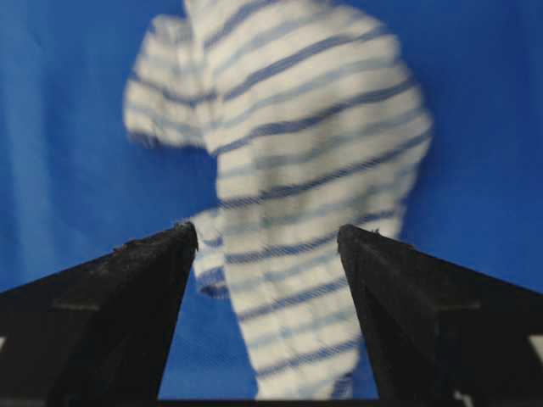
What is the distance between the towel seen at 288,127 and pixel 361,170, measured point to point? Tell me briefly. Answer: Roughly 3 cm in a straight line.
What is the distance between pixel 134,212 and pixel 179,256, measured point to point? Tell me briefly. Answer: Roughly 13 cm in a straight line.
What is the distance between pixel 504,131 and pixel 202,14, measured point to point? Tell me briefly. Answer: Roughly 16 cm in a straight line.
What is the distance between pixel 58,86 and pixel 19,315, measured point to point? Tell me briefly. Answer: Roughly 22 cm in a straight line.
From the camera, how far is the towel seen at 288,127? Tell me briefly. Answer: Its depth is about 20 cm.
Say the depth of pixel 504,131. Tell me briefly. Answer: Approximately 28 cm.
